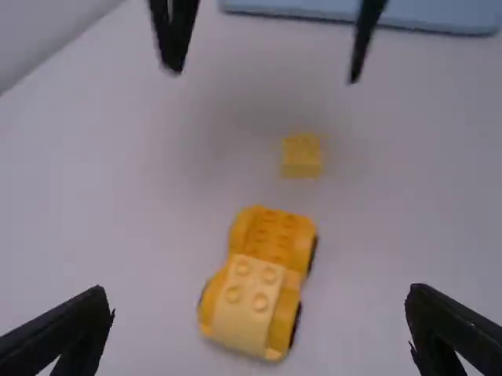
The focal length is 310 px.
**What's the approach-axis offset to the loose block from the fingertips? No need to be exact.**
175 millimetres

